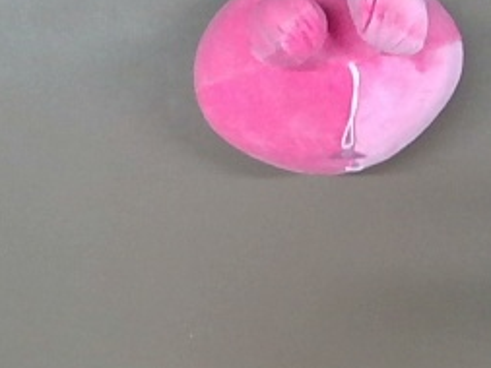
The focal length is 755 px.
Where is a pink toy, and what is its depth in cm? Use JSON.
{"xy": [331, 68], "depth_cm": 48.1}
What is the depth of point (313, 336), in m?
0.658
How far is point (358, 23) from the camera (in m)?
0.456
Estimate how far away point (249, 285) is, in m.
0.652
